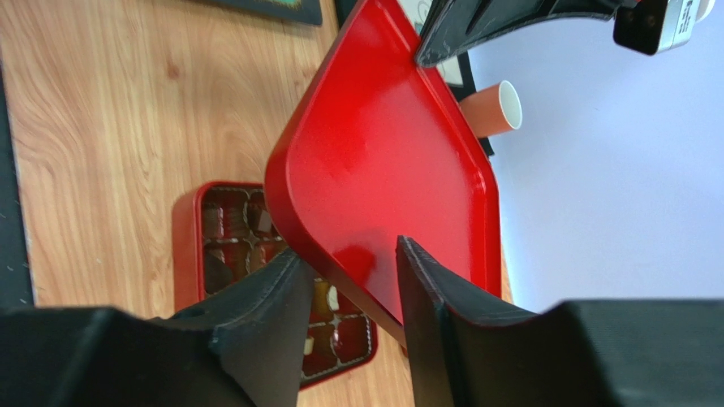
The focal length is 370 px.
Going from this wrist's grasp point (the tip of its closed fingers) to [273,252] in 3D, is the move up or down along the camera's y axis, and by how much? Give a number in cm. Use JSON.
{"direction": "down", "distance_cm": 3.0}

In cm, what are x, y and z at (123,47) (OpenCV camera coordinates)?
(-20.1, -13.3, 31.0)

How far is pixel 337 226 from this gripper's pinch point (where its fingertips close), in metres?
0.015

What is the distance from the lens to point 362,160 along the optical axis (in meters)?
0.167

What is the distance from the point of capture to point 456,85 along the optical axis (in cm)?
67.2

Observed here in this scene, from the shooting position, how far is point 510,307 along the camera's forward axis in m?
0.075

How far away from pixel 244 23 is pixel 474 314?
42.0cm

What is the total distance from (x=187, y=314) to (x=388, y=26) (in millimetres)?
213

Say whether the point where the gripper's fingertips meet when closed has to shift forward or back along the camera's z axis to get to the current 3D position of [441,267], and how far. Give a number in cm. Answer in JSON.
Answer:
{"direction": "back", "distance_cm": 4.5}

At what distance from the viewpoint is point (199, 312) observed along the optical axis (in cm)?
7.4

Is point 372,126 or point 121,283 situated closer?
point 372,126

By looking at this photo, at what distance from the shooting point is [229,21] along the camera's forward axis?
1.264 ft

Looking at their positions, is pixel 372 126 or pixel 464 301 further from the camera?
pixel 372 126

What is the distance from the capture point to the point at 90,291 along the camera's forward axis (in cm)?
27.0

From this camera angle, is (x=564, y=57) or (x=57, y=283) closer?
(x=57, y=283)

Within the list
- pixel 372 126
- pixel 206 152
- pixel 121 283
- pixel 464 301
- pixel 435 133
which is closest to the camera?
pixel 464 301

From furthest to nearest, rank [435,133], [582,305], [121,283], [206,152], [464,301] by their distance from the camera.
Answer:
[206,152] > [121,283] > [435,133] > [464,301] > [582,305]

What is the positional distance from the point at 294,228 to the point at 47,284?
0.253 m

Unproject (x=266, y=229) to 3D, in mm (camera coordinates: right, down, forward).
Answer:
(-84, 26, 340)

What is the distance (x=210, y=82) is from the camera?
359 mm

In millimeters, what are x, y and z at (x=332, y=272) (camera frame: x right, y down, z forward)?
(-8, 22, 117)

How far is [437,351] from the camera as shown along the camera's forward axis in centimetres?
7.1

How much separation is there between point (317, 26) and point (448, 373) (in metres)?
0.453

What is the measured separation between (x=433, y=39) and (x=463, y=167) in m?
0.106

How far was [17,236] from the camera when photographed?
24.8cm

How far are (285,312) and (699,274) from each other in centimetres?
71.4

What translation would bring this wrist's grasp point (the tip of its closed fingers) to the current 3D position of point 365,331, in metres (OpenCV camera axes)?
(0.010, 0.121, 0.241)
